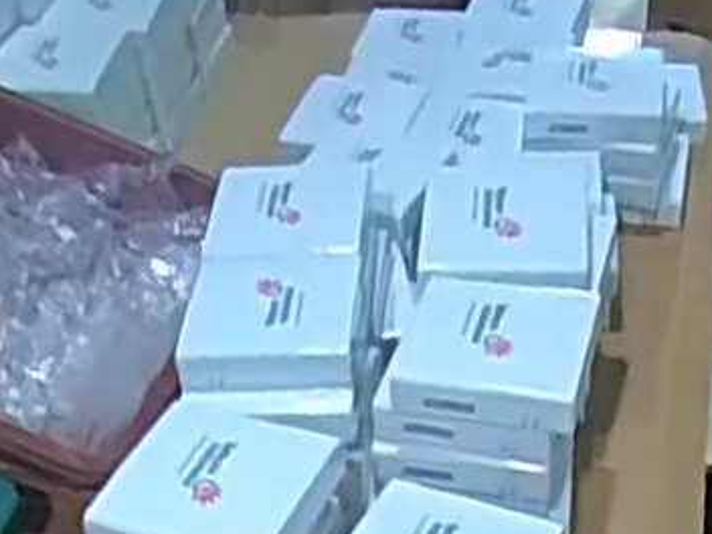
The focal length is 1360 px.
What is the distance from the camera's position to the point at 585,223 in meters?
0.727

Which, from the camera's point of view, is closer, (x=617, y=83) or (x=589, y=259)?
(x=589, y=259)

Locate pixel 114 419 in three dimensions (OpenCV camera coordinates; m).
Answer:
(-0.129, 0.082, 0.721)

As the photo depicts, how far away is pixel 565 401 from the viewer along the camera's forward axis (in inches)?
24.28

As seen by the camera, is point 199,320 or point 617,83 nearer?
point 199,320

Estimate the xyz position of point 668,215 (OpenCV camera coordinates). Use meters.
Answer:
(0.201, -0.032, 0.895)

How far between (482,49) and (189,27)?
216 millimetres

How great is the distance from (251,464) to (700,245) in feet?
1.415

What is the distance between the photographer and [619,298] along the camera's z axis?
31.15 inches

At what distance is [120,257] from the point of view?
2.641 feet

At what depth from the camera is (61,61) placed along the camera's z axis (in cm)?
89.8

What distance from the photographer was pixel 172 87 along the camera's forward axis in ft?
3.249

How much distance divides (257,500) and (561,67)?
17.20 inches

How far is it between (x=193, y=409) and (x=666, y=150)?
1.267ft

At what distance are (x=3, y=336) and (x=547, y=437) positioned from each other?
31.9 centimetres

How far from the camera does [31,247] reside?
31.75 inches

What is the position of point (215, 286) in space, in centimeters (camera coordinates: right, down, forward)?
(-7.1, 1.0, 68.8)

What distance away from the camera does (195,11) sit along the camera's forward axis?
3.377ft

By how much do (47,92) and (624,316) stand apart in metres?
0.383

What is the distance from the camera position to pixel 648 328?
2.649 ft
